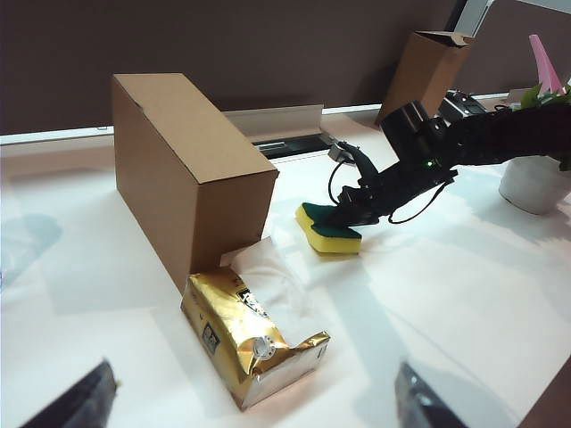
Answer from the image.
If the robot grabbed at the view's centre and missed the long brown cardboard box at x=182, y=175, which way should the next attempt move, left or right?
=> left
To push the long brown cardboard box at x=182, y=175 out of the shot without it ever being centred, should the camera turn left or right?
=> right
